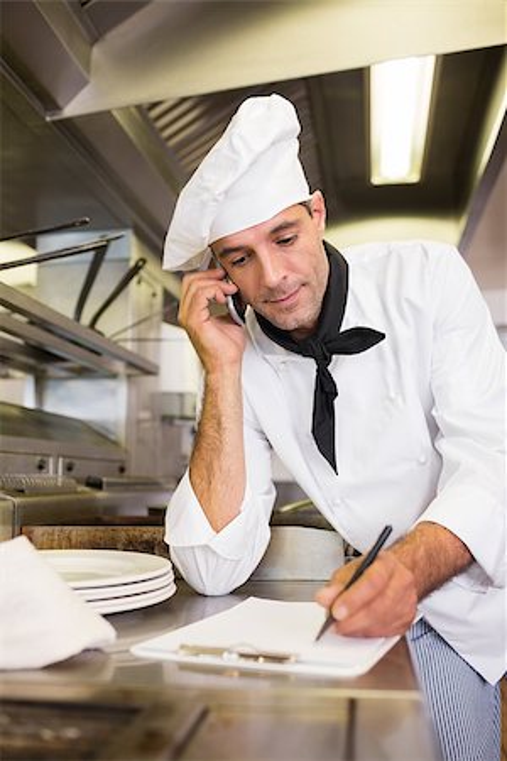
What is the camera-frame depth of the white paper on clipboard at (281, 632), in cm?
67.7
